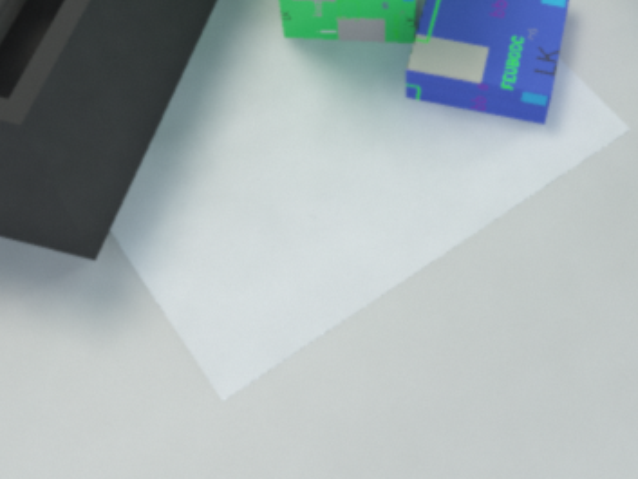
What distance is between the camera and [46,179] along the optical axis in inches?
17.64

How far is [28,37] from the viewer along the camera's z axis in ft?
1.90

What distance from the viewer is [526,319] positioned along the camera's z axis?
1.603 ft

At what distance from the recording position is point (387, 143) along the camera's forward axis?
537 mm

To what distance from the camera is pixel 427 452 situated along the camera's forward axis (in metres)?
0.46

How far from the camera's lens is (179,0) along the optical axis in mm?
533
